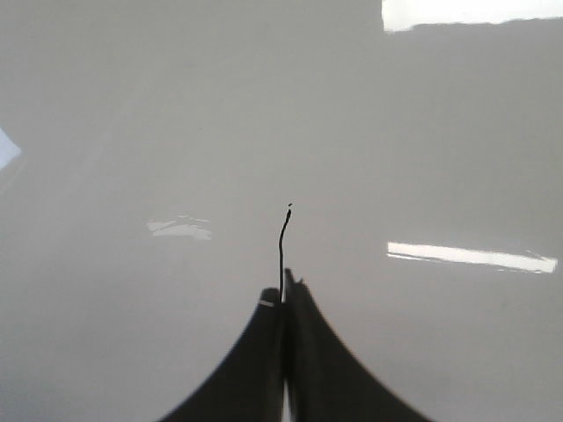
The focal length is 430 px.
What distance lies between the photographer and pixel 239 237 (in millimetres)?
468

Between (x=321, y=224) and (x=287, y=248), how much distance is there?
44 millimetres

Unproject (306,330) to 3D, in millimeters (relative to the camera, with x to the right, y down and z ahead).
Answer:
(6, 26, 89)

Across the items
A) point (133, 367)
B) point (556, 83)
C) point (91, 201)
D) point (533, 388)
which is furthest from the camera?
point (91, 201)

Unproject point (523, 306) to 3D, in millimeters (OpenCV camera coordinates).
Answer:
(211, 91, 376)

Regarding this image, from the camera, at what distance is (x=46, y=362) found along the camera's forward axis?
0.520 metres

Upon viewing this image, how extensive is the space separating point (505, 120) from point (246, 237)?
278 millimetres

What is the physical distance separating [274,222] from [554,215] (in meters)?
0.258

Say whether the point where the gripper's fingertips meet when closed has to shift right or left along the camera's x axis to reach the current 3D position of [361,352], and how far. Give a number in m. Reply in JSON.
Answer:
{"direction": "right", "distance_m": 0.075}

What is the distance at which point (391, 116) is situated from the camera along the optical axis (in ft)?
1.450

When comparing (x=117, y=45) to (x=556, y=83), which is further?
(x=117, y=45)

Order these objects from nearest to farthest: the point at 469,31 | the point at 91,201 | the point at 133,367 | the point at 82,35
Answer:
the point at 469,31
the point at 133,367
the point at 91,201
the point at 82,35

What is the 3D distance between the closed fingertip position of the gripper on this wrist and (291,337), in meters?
0.030

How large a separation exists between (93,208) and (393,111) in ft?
1.218

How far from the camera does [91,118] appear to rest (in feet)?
1.837

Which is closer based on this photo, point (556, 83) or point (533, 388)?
point (533, 388)

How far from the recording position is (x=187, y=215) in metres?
0.493

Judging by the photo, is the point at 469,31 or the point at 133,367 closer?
the point at 469,31

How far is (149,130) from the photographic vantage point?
0.530 meters

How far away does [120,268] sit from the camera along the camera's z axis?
50.9cm

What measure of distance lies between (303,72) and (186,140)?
158 millimetres

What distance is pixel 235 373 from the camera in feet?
0.244

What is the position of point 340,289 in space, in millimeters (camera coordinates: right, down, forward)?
(61, 87, 426)

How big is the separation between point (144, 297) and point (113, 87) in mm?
269

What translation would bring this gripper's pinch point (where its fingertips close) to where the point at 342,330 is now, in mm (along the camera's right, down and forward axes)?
(59, 93, 302)

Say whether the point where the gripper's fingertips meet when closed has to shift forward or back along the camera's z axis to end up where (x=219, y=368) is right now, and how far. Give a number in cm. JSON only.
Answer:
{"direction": "back", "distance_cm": 4.0}

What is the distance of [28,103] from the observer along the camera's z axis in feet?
1.960
